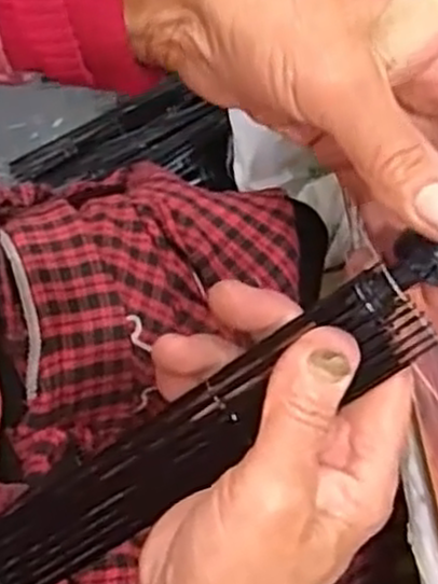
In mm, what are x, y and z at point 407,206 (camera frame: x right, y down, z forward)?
(58, -26, 242)

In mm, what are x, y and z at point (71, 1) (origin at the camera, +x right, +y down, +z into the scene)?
(-48, -96, 265)

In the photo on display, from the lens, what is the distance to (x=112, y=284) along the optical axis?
1.908 feet

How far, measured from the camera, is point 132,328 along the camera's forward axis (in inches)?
23.12

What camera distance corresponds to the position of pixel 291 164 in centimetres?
109.9

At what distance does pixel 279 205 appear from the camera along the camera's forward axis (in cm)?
67.1

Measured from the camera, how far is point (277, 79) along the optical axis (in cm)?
23.4

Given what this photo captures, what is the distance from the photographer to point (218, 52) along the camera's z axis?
0.808 feet

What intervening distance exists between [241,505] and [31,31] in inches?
6.81

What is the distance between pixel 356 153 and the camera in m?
0.240

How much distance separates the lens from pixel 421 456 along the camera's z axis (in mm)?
419

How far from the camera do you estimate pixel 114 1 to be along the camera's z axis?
10.26 inches

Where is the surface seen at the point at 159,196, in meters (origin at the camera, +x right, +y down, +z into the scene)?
(-0.047, -0.078, 0.648)
